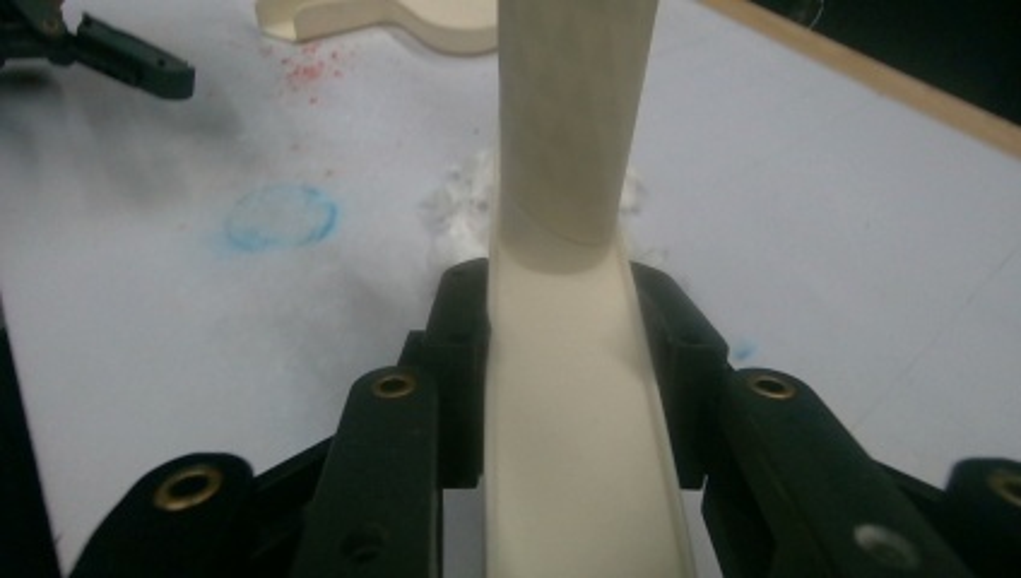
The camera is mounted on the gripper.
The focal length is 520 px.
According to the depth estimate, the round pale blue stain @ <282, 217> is 23.8 cm from the camera.
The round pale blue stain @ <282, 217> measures 4.8 cm across.
